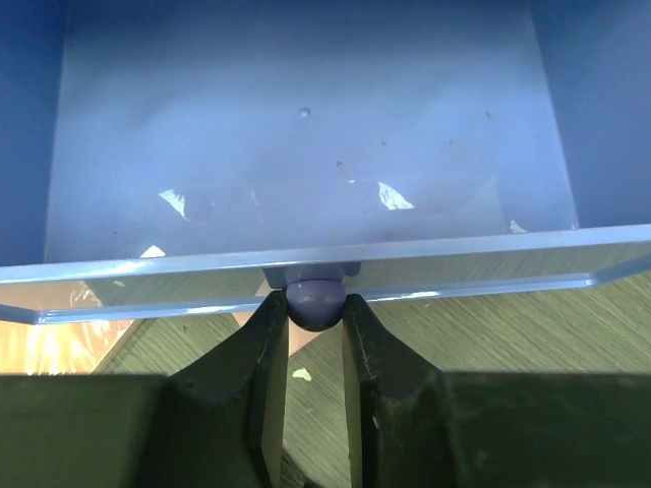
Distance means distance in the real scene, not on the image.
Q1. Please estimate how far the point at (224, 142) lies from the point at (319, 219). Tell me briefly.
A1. roughly 5.6 cm

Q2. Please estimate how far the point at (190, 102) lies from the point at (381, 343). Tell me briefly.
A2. roughly 15.6 cm

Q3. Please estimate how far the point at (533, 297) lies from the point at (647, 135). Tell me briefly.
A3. roughly 13.1 cm

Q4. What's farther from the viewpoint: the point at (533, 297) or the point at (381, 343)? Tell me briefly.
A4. My answer is the point at (533, 297).

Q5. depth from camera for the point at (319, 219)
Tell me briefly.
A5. Its depth is about 18.7 cm.

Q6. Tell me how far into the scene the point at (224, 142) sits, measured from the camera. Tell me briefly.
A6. Somewhere near 19.7 cm.

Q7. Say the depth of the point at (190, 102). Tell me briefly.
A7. 20.3 cm or so.

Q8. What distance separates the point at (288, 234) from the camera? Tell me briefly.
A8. Looks like 18.7 cm.

